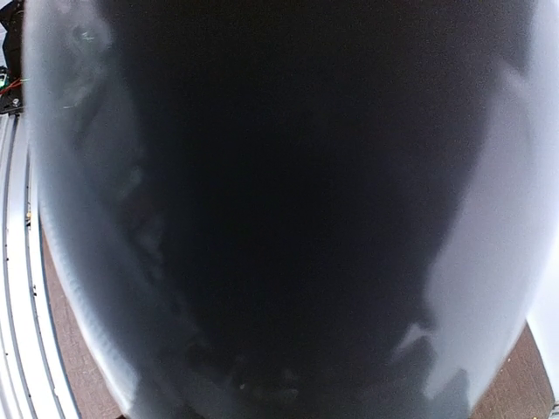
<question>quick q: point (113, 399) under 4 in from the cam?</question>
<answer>No</answer>
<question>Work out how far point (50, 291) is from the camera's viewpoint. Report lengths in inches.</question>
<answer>8.6 in</answer>
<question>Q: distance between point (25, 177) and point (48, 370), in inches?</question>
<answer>8.6 in</answer>
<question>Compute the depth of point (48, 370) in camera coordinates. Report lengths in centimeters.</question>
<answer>18.0 cm</answer>
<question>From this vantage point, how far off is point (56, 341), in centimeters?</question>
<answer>19.8 cm</answer>
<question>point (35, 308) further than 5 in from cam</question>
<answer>Yes</answer>
